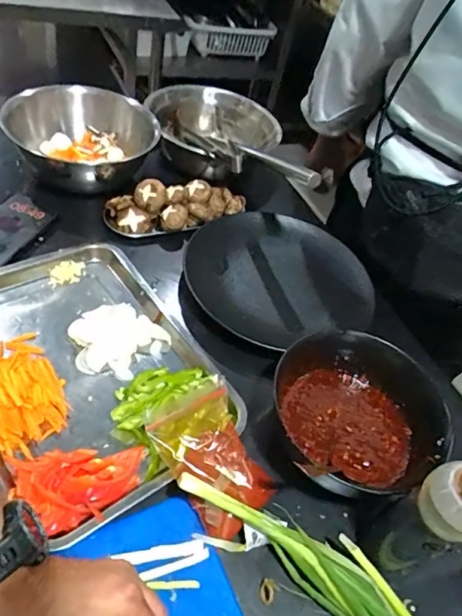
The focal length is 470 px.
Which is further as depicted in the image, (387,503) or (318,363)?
(318,363)

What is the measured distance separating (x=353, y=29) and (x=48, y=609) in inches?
29.99

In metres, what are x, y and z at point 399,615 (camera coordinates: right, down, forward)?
(0.149, 0.272, 0.415)

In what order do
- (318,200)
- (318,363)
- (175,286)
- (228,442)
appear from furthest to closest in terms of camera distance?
(318,200)
(175,286)
(318,363)
(228,442)

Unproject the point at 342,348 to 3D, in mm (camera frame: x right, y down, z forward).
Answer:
(135, 50, 572)

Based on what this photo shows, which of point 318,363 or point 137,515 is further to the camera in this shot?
point 318,363

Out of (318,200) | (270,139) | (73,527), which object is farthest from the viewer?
(318,200)

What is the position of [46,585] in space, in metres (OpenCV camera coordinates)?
(-0.126, 0.190, 0.321)

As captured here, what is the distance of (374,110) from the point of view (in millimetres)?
745

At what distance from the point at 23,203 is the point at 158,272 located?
0.225 meters

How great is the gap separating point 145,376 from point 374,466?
271 millimetres

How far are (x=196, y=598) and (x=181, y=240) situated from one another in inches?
18.55

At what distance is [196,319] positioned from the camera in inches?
24.95

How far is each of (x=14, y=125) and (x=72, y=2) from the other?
0.645m

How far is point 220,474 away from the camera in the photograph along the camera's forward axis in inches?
17.54

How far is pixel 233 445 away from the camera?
0.471 metres

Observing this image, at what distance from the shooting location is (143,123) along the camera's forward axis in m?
0.774

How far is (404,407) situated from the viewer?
55.4 cm

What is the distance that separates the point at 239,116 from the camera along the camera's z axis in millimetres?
906

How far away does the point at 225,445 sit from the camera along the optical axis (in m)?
0.471

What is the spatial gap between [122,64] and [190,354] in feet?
4.821

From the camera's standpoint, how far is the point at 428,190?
65.3 centimetres

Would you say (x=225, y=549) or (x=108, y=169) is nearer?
(x=225, y=549)
